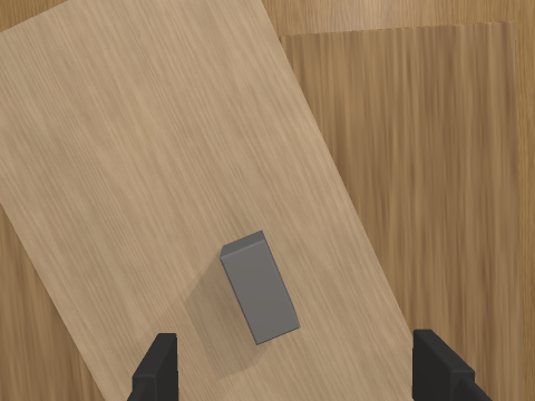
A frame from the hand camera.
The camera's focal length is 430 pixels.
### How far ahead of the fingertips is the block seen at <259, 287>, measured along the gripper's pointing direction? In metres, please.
0.115 metres.

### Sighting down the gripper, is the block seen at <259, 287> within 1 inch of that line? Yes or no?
Yes.

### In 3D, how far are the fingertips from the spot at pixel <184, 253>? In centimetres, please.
Roughly 16.5 centimetres.

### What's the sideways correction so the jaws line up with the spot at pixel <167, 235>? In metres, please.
Probably 0.073 metres to the left.

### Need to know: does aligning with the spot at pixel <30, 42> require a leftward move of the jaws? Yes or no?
Yes.

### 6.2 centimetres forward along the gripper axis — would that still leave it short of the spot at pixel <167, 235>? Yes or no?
Yes.

